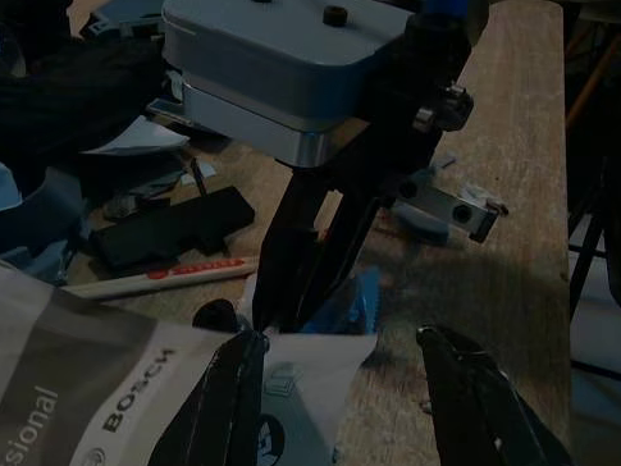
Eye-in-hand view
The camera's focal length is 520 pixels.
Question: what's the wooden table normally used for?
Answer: it's used for putting things on or working at.

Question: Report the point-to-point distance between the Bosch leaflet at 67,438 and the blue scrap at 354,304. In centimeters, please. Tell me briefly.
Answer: roughly 12.3 centimetres

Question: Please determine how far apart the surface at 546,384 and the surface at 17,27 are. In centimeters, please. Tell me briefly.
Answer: Close to 41.1 centimetres.

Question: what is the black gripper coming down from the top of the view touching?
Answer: the printed bosch paper

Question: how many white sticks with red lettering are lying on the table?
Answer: one

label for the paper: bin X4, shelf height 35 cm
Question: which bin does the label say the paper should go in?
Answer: bin X4

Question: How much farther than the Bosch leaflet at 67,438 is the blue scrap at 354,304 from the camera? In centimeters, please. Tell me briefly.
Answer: Just about 7.8 centimetres.

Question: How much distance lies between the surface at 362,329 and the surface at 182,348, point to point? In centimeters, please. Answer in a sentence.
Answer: It comes to 8.8 centimetres.

